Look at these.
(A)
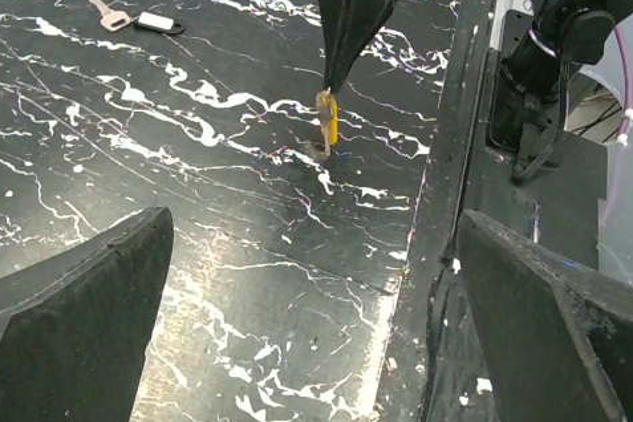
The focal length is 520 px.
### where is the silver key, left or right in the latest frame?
Left.

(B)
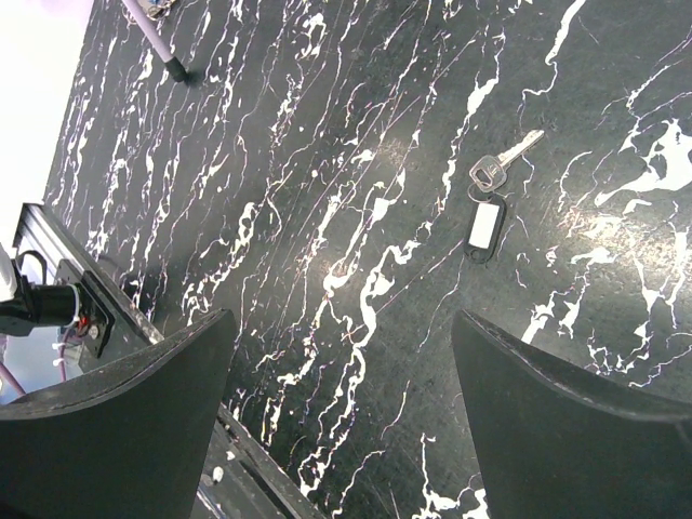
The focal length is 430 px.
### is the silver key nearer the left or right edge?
Right.

